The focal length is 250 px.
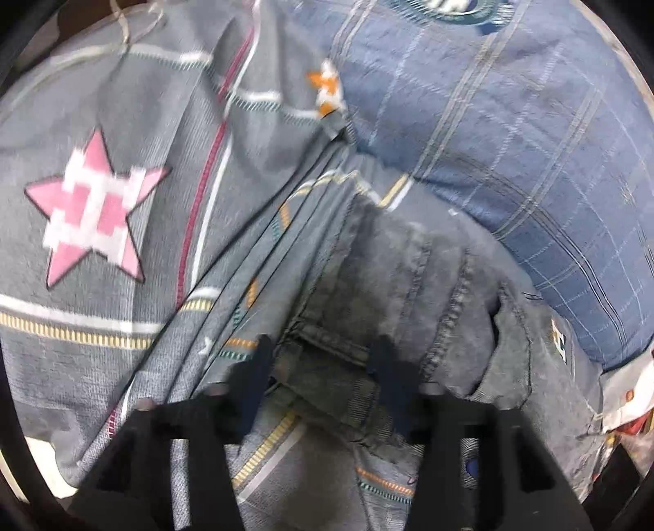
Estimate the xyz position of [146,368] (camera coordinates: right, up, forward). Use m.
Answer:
(-0.119, -0.063, 0.128)

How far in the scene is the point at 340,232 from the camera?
193 mm

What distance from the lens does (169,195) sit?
0.474ft

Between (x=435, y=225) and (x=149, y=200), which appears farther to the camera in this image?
(x=435, y=225)

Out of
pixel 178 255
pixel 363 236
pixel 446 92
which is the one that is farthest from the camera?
pixel 446 92

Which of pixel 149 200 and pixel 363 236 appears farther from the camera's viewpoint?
pixel 363 236

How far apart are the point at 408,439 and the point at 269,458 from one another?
0.13 m

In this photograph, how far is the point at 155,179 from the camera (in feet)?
0.44

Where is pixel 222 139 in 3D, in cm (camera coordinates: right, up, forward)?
(-8.1, 10.7, 16.7)

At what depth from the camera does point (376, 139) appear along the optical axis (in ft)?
0.99

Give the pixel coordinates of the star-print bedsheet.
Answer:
(94,213)

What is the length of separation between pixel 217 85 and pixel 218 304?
0.621 ft

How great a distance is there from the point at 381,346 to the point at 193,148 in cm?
18.0

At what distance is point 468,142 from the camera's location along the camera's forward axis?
0.25 metres

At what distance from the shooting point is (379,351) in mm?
104

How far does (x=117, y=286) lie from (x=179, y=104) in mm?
139

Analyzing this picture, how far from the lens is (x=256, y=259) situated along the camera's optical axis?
7.74 inches

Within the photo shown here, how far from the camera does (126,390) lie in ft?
0.38
